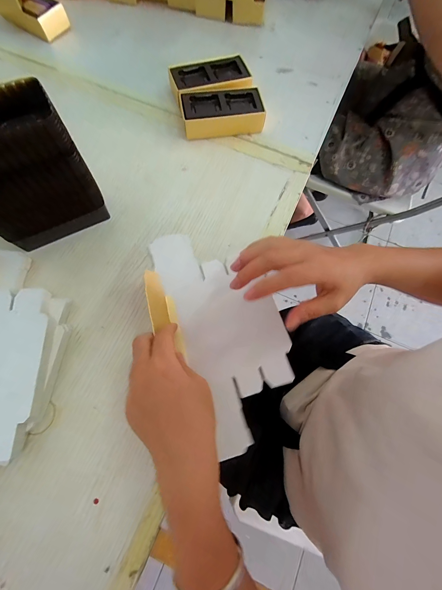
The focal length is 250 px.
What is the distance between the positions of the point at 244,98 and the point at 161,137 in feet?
0.44

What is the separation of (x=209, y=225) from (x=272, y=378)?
204 mm

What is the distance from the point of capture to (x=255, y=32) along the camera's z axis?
45.2 centimetres

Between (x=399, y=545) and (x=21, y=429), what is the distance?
1.004 ft

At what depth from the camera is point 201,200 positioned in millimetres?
345

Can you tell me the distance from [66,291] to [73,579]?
0.868 ft

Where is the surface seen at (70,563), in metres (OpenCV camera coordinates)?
(-0.133, 0.236, 0.224)

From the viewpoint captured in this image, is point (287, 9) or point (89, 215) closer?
point (89, 215)

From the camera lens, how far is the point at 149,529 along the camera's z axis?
231 mm

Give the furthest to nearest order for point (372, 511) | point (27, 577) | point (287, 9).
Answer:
point (287, 9) > point (27, 577) > point (372, 511)

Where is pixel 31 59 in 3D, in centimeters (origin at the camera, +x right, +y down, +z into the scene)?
(-31.2, -38.8, 41.9)

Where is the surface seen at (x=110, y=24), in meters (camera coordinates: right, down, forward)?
(-0.201, -0.491, 0.463)

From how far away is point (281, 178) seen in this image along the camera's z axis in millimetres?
358

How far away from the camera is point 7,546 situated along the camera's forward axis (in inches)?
8.82

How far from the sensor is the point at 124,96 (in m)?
0.40

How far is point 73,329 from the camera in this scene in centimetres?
28.1

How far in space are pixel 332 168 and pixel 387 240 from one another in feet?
2.27

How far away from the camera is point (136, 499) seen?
236 millimetres

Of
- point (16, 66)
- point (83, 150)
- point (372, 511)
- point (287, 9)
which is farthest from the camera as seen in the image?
point (287, 9)

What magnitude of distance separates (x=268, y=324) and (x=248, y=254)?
0.08 m

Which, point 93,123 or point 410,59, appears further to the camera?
point 410,59

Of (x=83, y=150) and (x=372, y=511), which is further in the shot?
(x=83, y=150)

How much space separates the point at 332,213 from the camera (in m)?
1.16
